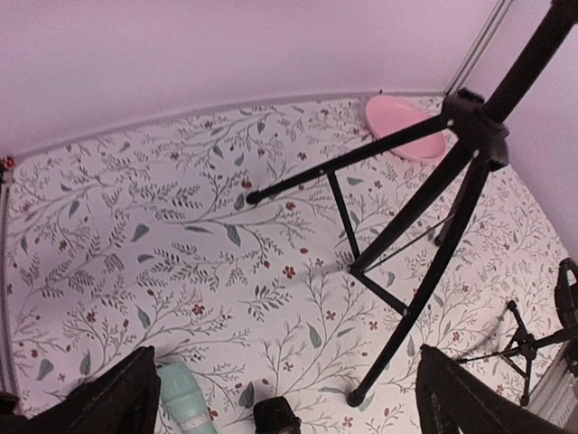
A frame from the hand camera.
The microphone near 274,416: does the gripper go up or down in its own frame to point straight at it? Down
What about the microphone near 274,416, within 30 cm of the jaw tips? Yes
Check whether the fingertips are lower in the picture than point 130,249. Yes
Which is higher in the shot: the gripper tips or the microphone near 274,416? The gripper tips
